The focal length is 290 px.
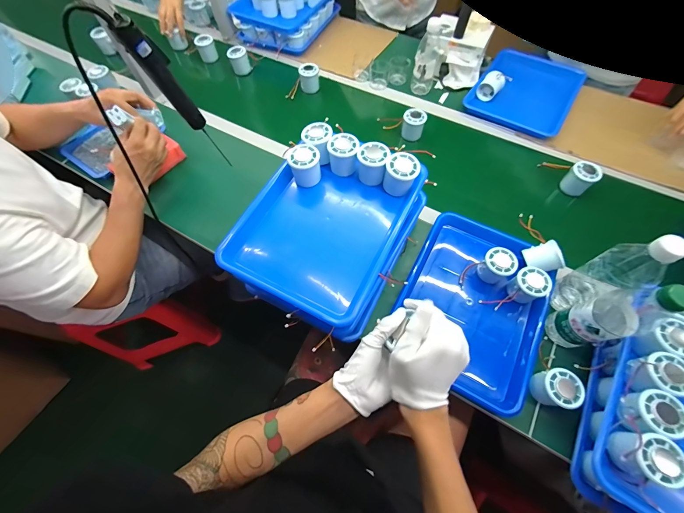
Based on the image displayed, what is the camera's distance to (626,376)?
0.422 metres

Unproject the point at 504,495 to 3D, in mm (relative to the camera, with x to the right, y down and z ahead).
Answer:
(455, 670, 819)

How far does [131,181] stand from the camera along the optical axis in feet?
2.006

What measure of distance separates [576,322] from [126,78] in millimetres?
1304

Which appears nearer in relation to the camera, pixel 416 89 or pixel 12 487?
pixel 416 89

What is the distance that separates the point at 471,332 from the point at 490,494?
66.5cm

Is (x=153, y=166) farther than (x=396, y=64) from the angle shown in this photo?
No

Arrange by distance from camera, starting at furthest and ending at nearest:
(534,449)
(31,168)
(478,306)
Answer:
(534,449)
(31,168)
(478,306)

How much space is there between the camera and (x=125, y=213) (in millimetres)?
621

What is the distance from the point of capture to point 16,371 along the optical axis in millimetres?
1116

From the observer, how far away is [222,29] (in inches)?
39.44

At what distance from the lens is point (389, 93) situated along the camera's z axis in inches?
35.09

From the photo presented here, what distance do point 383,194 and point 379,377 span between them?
0.339 m

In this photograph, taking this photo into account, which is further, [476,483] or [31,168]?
[476,483]

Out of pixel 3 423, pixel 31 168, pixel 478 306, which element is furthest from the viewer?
pixel 3 423

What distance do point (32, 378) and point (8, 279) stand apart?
104.3 centimetres

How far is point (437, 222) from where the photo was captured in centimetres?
63.0

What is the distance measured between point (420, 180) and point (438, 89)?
1.736ft

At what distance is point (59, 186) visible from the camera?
68.0 centimetres

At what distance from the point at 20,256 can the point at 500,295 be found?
880 millimetres

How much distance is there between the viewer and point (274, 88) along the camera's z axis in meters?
1.073

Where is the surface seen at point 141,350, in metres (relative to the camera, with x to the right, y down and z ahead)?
(-0.744, 0.349, 1.086)

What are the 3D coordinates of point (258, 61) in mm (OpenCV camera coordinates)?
(-271, -635, 949)
